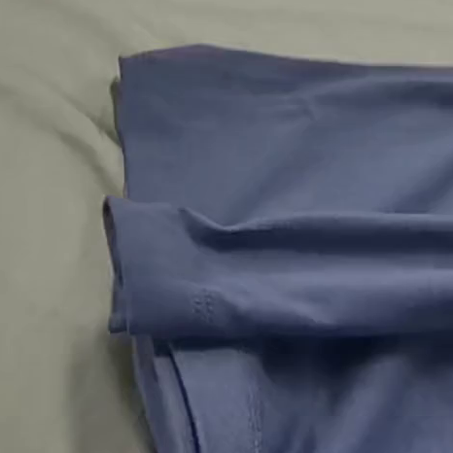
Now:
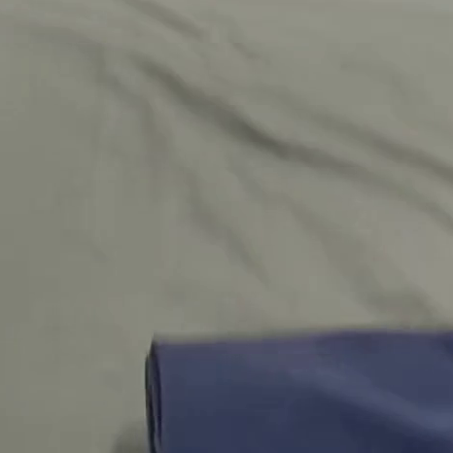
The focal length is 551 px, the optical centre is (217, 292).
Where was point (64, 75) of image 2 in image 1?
out of view
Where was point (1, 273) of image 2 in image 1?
out of view
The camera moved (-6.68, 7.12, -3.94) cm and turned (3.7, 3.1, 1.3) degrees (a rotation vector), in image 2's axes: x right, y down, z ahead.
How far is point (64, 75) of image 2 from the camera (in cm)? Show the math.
In image 1: out of view, so can't triangulate
Depth ≈ 29.4 cm
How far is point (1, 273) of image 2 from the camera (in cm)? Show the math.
In image 1: out of view, so can't triangulate
Depth ≈ 19.4 cm
